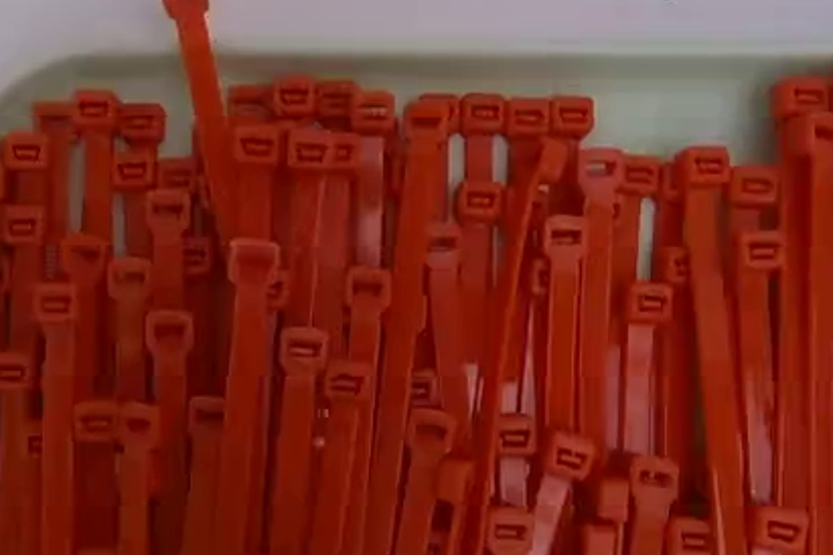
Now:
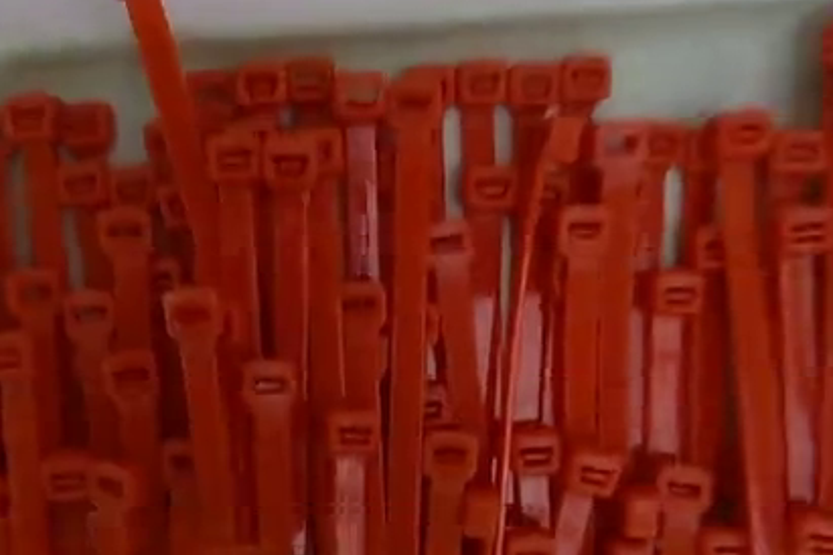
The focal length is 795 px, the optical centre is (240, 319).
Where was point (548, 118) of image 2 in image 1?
[539, 143]
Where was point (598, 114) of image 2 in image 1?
[582, 145]
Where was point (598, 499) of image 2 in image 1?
[574, 484]
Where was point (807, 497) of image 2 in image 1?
[766, 496]
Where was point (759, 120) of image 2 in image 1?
[720, 154]
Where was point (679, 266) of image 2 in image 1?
[652, 281]
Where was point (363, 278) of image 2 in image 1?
[369, 266]
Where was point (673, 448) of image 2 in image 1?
[646, 448]
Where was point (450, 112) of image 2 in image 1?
[455, 137]
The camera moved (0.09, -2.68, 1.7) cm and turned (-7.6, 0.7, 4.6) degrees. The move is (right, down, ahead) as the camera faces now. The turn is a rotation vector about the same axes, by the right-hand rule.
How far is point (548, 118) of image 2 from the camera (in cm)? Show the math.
Same point in image 1: (539, 143)
Lens distortion: small
With the camera's turn undone = (539, 143) rotated by (7.6, -0.7, -4.6) degrees = (520, 5)
Shift in y = 5 − 118 = -113 px
Pixels from centre = 5 − 319 = -314 px
Depth = (focal length × move down − pixels from centre × move ahead) / shift = (795 × (-2.68) − (-314) × 1.7) / (-113) = (-2130.6 − (-533.8)) / (-113) = -1596.8 / (-113) = 14.1 cm
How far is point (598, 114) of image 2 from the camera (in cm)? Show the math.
Same point in image 1: (582, 145)
Lens distortion: small
With the camera's turn undone = (582, 145) rotated by (7.6, -0.7, -4.6) degrees = (565, 4)
Shift in y = 4 − 114 = -110 px
Pixels from centre = 4 − 319 = -315 px
Depth = (focal length × move down − pixels from centre × move ahead) / shift = (795 × (-2.68) − (-315) × 1.7) / (-110) = (-2130.6 − (-535.5)) / (-110) = -1595.1 / (-110) = 14.5 cm
